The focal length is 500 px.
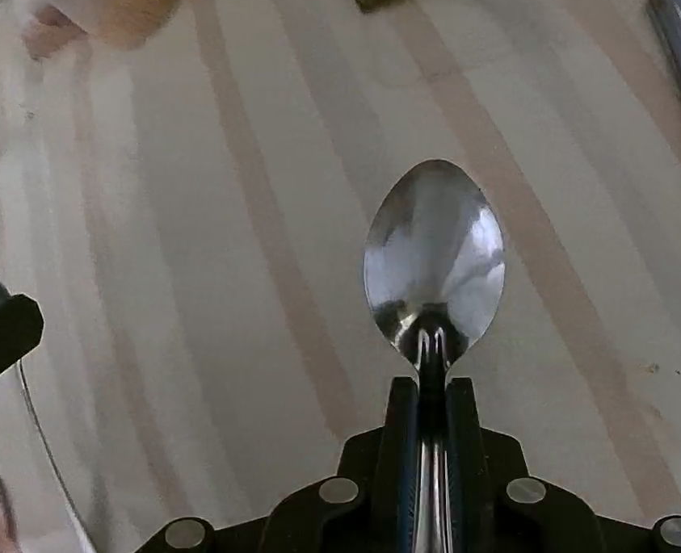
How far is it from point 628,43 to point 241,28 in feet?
0.52

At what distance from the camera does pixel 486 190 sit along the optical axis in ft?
0.51

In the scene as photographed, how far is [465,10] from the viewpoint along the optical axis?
166 mm

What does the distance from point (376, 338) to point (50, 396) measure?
164 mm

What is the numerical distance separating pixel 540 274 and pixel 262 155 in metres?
0.11

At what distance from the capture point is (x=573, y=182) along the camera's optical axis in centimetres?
14.7

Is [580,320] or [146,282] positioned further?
[146,282]

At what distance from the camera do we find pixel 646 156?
140 millimetres

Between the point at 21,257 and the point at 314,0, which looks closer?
the point at 314,0

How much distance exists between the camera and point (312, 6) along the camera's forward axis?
0.19m

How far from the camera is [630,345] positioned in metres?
0.14

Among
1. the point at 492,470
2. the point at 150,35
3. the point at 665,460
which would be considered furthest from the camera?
the point at 150,35

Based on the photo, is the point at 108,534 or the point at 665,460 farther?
the point at 108,534

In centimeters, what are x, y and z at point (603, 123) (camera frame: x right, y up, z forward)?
(8.6, 5.2, 14.5)

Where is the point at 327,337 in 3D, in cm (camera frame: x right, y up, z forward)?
(-0.5, -2.0, 16.6)

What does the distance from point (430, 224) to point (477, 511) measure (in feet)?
0.26

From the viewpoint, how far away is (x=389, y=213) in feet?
0.44

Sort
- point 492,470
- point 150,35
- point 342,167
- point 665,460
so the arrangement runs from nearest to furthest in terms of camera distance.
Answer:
point 492,470
point 665,460
point 342,167
point 150,35

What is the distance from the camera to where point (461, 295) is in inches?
4.97

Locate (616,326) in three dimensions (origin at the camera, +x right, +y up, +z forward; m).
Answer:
(0.085, -0.016, 0.137)

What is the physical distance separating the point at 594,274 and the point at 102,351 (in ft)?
0.64

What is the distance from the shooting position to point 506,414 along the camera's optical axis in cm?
14.5
